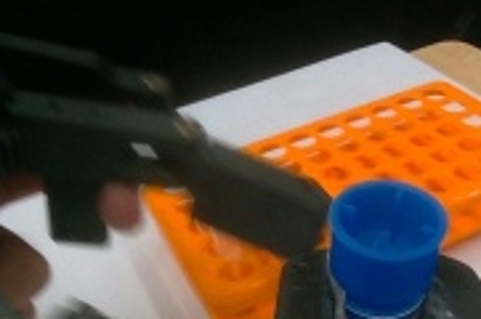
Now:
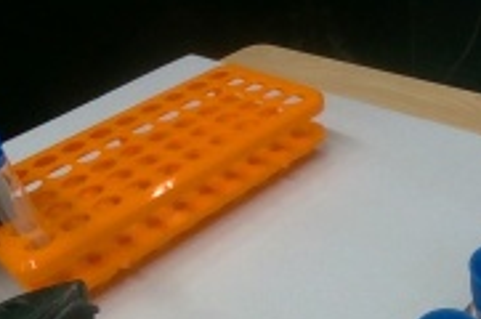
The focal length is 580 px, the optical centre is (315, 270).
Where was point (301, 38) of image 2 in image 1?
[472, 13]
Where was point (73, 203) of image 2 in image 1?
hidden
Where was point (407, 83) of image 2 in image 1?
out of view
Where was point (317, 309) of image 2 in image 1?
out of view
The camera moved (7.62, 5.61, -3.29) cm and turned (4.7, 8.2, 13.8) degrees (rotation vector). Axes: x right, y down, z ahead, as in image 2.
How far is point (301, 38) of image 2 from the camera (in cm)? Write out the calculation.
In image 1: (472, 13)
Lens distortion: small
With the camera's turn undone = (472, 13) rotated by (-4.7, -8.2, -13.8) degrees = (327, 54)
Parallax in x = 327 - 301 = 26 px
Pixels from centre = 327 - 315 = 12 px
Depth = (focal length × move right - pixels from centre × move ahead) / parallax = (580 × 7.62 - 12 × (-3.29)) / 26 = (4419.6 - (-39.48)) / 26 = 4459.08 / 26 = 171.5 cm
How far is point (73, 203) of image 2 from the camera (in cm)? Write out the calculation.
In image 1: hidden, so can't triangulate
Estimated depth ≈ 35.7 cm
